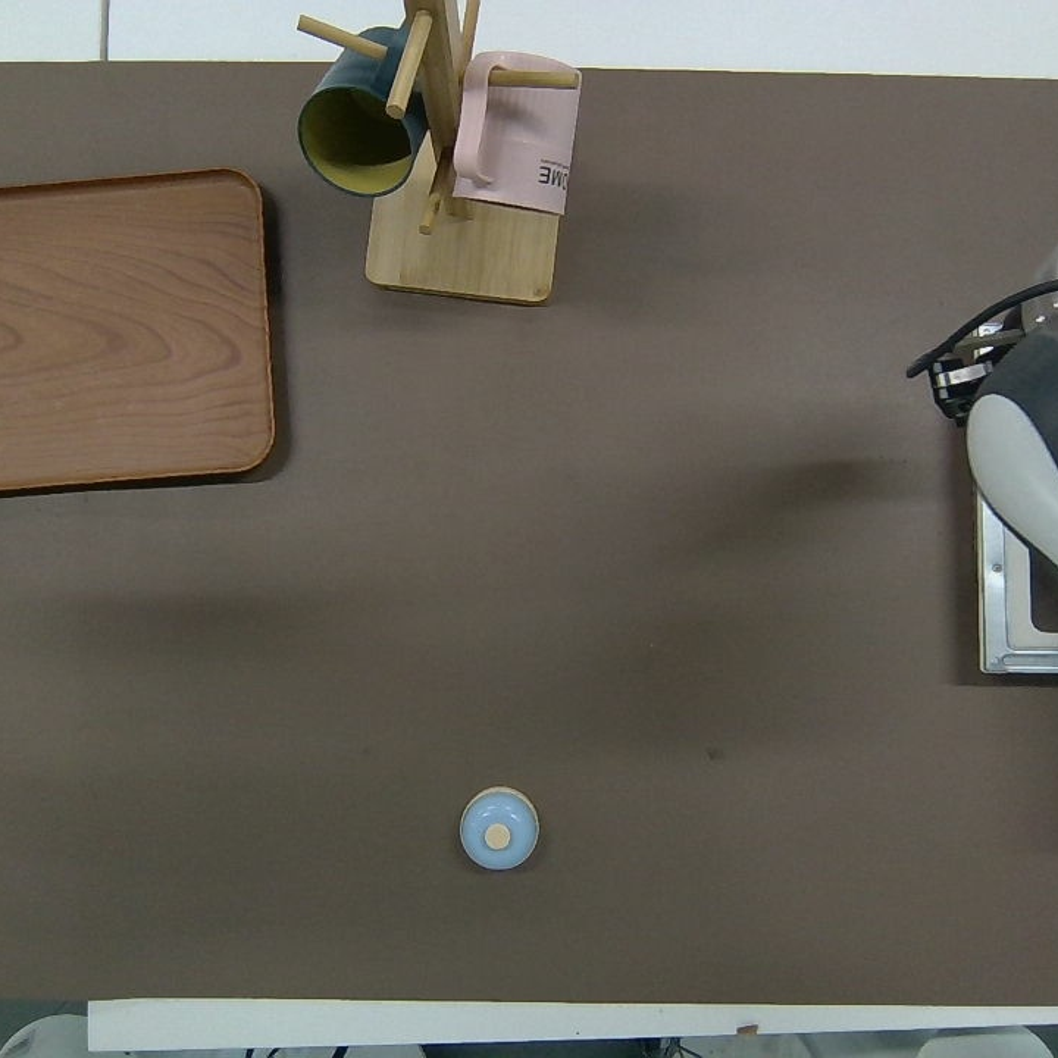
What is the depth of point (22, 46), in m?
0.886
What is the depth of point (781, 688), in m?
0.843
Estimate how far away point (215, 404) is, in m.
0.851
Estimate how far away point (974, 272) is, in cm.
87.6
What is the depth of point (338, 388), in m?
0.863
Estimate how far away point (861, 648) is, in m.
0.846
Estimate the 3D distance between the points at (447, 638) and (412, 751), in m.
0.099
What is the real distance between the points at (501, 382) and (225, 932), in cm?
51.1
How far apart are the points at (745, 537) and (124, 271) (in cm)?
58.1
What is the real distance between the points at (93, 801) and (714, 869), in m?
0.515
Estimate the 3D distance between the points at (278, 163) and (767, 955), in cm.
79.2
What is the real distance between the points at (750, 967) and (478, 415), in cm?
51.0
